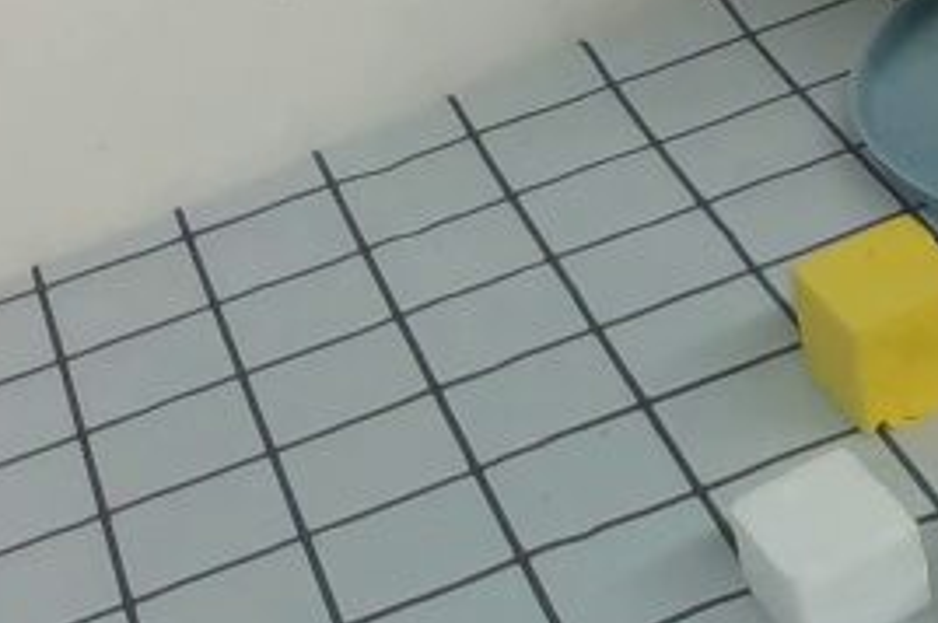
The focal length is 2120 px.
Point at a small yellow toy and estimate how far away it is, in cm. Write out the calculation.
Pixel: (887, 299)
Edges: (858, 237), (927, 409)
Apparent span = sqrt((927 - 858)^2 + (409 - 237)^2) = 185 px
Actual span ≈ 4.7 cm
Distance from the camera = focal length * actual span / apparent span = 2120 * 4.7 / 185 = 53.9 cm
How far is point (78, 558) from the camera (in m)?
0.570
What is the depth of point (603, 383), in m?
0.583
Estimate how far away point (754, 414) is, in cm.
55.9
